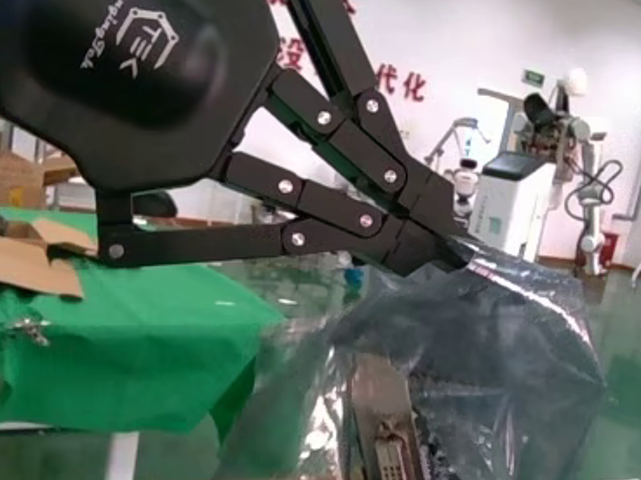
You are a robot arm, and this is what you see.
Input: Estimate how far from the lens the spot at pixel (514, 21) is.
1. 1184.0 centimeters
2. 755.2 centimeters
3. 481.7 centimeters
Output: 2
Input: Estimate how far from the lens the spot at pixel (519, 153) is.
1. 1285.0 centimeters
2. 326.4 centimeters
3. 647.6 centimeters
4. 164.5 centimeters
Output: 2
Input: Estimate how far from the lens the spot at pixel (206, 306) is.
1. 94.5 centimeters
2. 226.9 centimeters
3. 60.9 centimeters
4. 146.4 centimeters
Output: 4
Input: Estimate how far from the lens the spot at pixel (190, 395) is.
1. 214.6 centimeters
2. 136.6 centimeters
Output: 2
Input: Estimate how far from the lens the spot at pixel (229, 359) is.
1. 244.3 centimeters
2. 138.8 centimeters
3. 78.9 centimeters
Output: 2
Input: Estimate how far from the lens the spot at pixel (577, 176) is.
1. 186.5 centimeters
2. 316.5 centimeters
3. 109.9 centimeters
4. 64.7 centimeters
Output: 2
